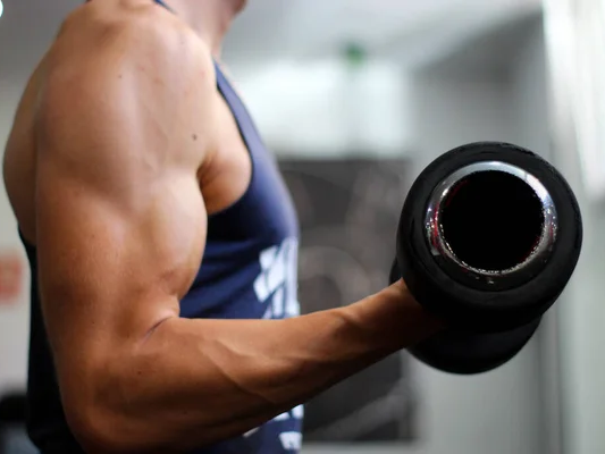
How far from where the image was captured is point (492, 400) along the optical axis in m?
3.86

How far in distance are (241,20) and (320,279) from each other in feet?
3.58

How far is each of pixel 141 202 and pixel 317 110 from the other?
11.2ft

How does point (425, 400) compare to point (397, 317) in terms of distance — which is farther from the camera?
point (425, 400)

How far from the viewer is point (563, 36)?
11.6 ft

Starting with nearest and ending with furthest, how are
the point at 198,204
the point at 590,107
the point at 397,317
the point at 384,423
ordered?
1. the point at 397,317
2. the point at 198,204
3. the point at 590,107
4. the point at 384,423

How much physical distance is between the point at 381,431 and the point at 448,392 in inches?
12.8

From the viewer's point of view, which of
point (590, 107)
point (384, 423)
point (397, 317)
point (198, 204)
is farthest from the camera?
point (384, 423)

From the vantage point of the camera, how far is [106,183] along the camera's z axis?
2.27 feet

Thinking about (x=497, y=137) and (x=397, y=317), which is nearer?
(x=397, y=317)

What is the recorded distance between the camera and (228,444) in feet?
2.69

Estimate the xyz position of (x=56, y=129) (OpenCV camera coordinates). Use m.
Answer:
(-0.19, -0.08, 0.73)

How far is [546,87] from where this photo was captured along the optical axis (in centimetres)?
357

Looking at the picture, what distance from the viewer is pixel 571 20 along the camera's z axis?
3.50 m

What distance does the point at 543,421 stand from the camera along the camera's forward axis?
3.77m

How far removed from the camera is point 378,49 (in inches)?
154

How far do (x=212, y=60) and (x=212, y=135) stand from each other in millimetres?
86

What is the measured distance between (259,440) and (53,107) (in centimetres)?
34

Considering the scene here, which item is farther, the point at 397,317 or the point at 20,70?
the point at 20,70

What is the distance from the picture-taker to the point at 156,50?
0.76 metres

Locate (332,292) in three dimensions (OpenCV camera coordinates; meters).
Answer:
(0.12, 0.27, 3.85)

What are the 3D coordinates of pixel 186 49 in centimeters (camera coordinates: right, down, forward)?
(-10, -15, 78)

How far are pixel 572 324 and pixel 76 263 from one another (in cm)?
300
